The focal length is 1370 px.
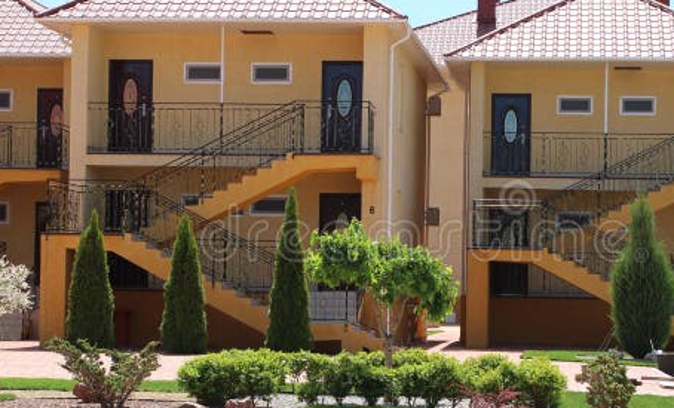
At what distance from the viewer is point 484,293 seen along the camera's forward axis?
1158 inches

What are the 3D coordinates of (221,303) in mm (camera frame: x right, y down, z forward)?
(-2219, 1925, 26644)

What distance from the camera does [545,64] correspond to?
31919 mm

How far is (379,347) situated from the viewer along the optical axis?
25784mm

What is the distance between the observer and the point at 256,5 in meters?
28.6

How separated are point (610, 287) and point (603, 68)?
7.38m

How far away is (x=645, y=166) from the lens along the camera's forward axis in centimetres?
3154

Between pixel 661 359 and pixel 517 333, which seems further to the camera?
pixel 517 333

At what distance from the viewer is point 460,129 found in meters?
42.2

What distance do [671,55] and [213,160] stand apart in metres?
10.4

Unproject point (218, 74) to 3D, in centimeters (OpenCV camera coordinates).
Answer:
(-256, -281, 3003)

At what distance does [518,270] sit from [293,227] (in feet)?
30.0

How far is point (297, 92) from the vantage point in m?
29.7

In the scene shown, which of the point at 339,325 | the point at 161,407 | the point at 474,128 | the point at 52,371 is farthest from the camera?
the point at 474,128

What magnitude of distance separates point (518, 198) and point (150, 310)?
8733 mm

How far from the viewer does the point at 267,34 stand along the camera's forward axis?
29843mm

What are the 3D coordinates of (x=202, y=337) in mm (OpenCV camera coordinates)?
(-2488, 2481, 25590)

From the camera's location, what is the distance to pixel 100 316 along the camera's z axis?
25890 mm

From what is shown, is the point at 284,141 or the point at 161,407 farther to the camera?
the point at 284,141

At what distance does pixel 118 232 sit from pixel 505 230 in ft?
27.9

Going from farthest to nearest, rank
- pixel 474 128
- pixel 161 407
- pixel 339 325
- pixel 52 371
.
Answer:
1. pixel 474 128
2. pixel 339 325
3. pixel 52 371
4. pixel 161 407

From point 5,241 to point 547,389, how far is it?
760 inches
